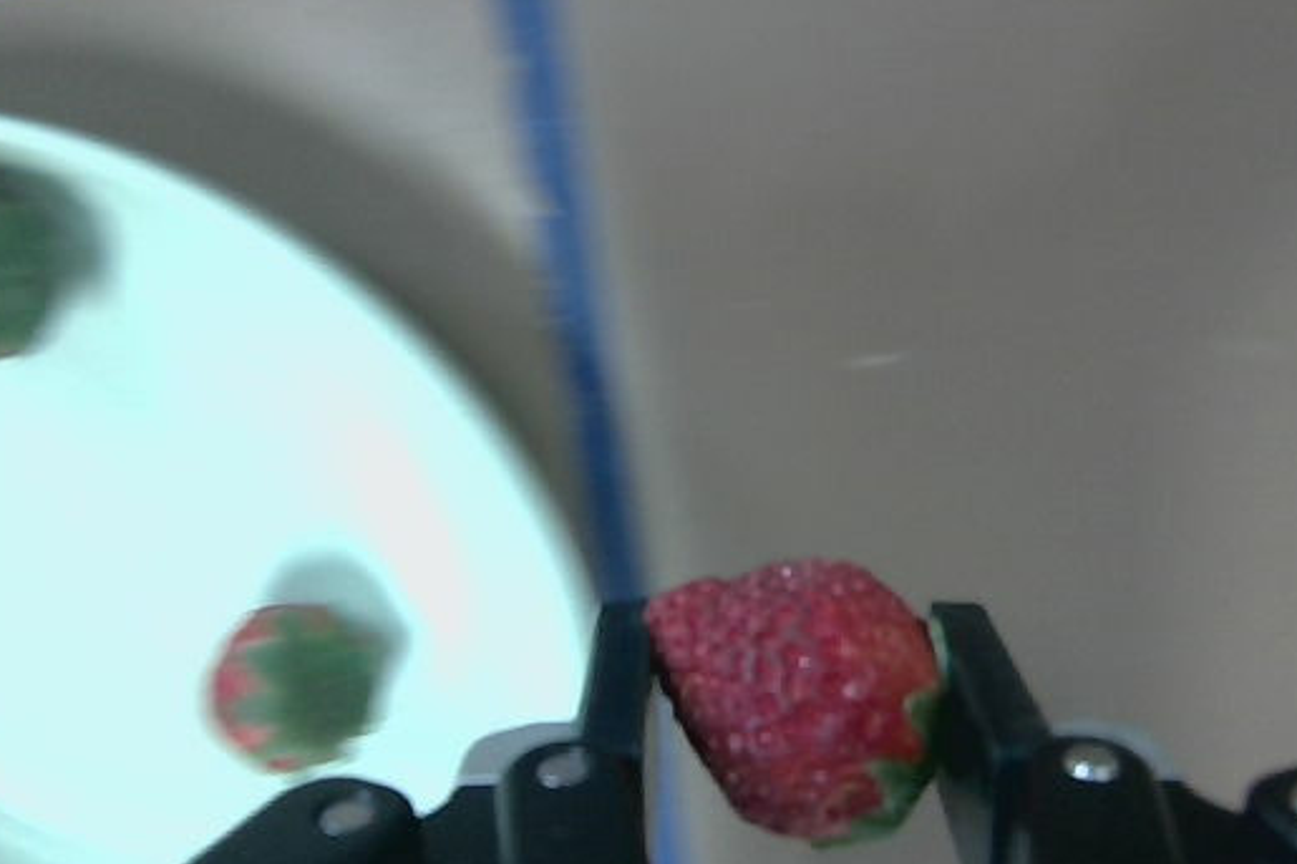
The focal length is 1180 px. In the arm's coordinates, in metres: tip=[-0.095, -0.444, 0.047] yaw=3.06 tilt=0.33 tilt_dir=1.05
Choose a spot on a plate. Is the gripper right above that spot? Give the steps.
Plate: at (222, 439)
Spot straight below the gripper: (825, 457)
Error right in the image ≈ -0.109 m
Error up in the image ≈ 0.001 m
Image right, in the arm's axes = (cos(yaw), sin(yaw)) = (cos(3.06), sin(3.06)) = (-0.997, 0.082)
Image up, in the arm's axes = (-sin(yaw), cos(yaw)) = (-0.082, -0.997)
Move = error right * image right + error up * image up = -0.109 * (-0.997, 0.082) + 0.001 * (-0.082, -0.997) = (0.109, -0.010) m
Target = tip + move = (-0.095, -0.444) + (0.109, -0.010) = (0.014, -0.454) m
Distance to move = sqrt(0.109^2 + (-0.010)^2) = 0.109 m
Lined up (within 0.02 m)? 0.109 >= 0.02, so no
